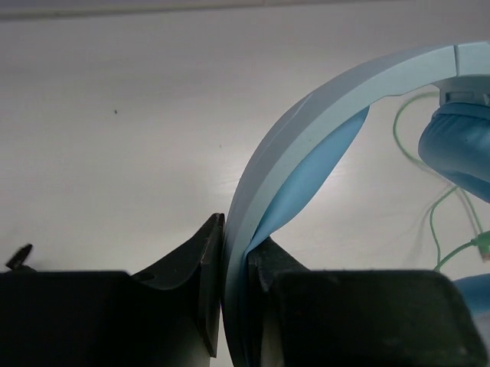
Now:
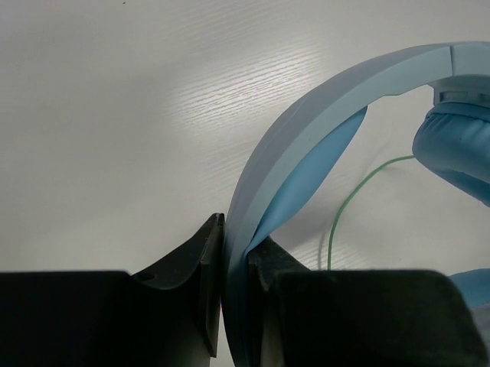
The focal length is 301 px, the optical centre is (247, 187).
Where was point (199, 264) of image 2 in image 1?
on the gripper
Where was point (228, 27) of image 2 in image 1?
hidden
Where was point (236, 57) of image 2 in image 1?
hidden
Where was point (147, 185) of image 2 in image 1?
hidden
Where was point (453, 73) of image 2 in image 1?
moved
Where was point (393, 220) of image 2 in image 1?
hidden
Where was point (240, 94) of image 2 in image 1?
hidden
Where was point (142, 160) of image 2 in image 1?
hidden
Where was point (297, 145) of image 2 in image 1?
moved
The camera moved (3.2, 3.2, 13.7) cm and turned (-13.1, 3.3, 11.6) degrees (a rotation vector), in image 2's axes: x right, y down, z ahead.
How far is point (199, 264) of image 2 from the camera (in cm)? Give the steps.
Same point in image 1: it moves with the camera, so can't triangulate
Depth by eye ≈ 8.3 cm
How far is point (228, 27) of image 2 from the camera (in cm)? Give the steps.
Same point in image 1: hidden, so can't triangulate
Depth by eye ≈ 30.4 cm
